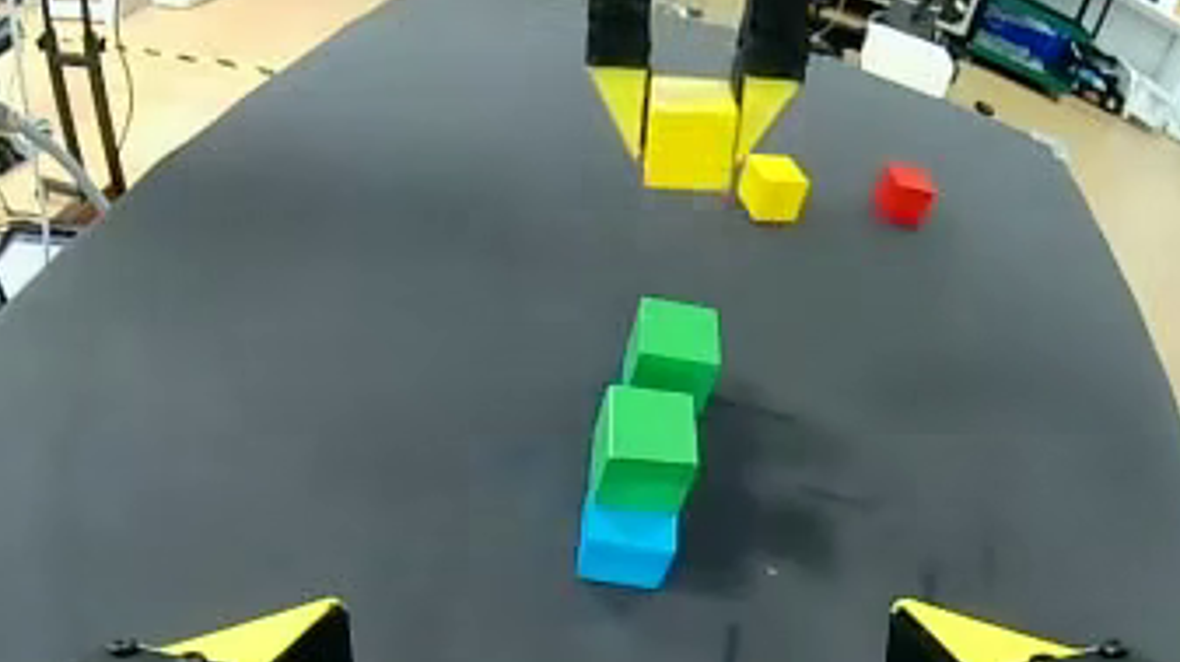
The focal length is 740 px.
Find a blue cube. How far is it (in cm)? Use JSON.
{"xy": [628, 551], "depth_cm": 24.4}
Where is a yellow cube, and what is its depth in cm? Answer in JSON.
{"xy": [688, 113], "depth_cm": 23.9}
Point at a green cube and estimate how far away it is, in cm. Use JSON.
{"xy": [649, 432], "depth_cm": 23.7}
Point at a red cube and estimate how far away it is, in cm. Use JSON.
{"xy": [908, 194], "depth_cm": 46.7}
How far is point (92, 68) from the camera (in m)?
1.151
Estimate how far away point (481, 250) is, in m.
0.377
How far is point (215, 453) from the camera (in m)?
0.259
